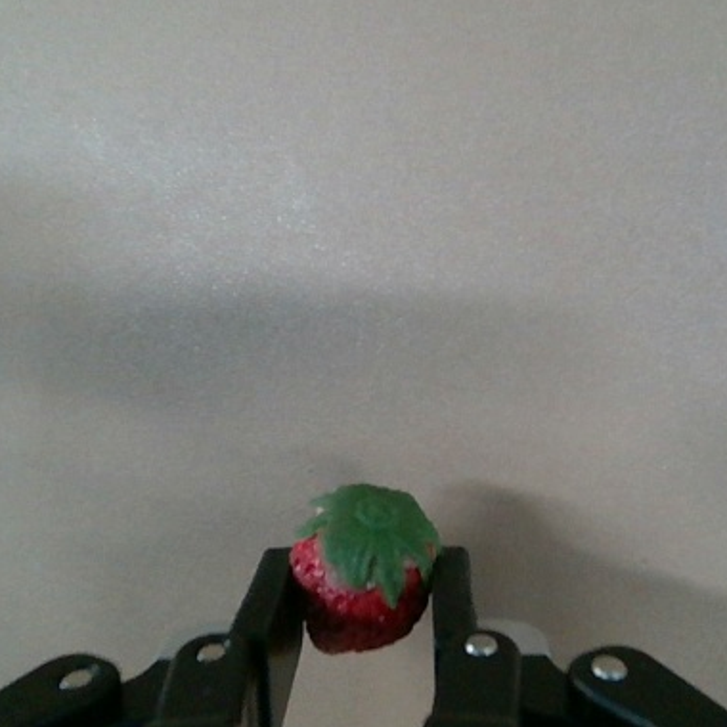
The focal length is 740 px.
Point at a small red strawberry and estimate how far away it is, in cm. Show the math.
Position in the image: (364, 555)
Endpoints: (348, 485), (388, 644)
Apparent size = sqrt((388 - 348)^2 + (644 - 485)^2) = 164 px
True size ≈ 3.2 cm
Depth = focal length * true size / apparent size = 740 * 3.2 / 164 = 14.4 cm
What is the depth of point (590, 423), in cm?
18.0
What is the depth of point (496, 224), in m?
0.186
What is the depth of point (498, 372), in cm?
18.6
